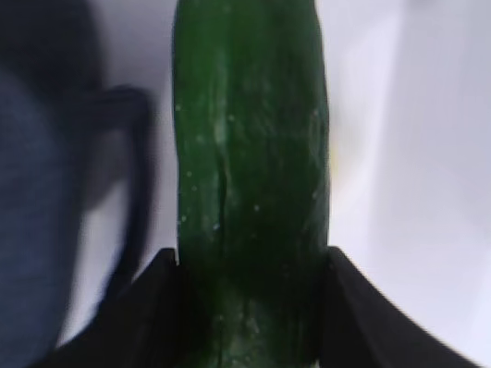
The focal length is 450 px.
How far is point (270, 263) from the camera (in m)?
0.097
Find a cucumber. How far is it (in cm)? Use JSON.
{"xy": [251, 97], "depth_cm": 9.2}
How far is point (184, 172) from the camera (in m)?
0.100
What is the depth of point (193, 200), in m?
0.099
